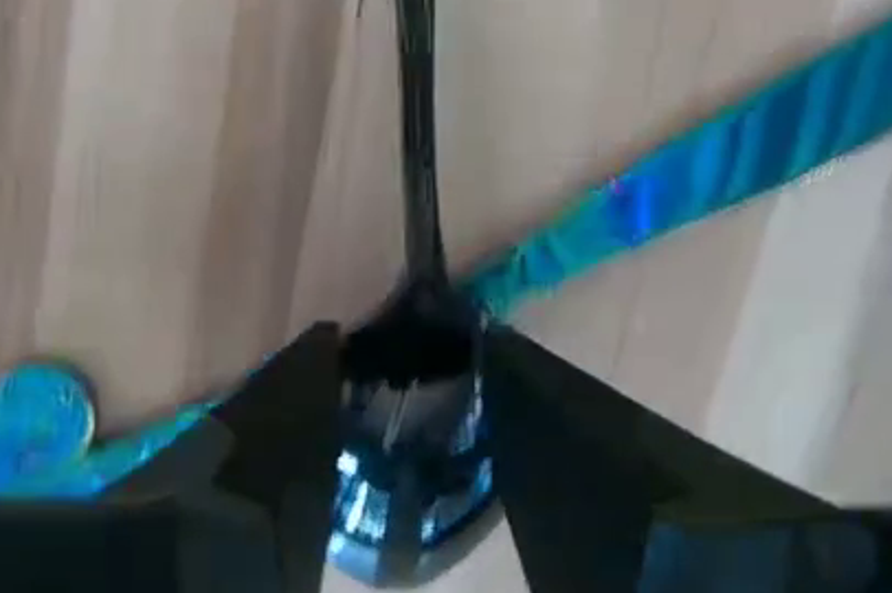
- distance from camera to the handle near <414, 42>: 11.5cm.
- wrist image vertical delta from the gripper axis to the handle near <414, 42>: Up by 4.4cm.
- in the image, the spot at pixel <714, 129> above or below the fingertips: Above.
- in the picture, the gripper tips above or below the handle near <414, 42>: Below.
